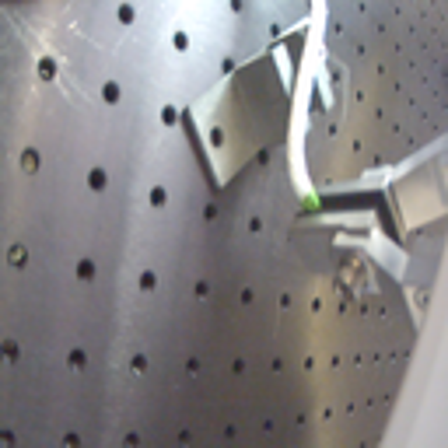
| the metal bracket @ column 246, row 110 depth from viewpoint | 16 centimeters |
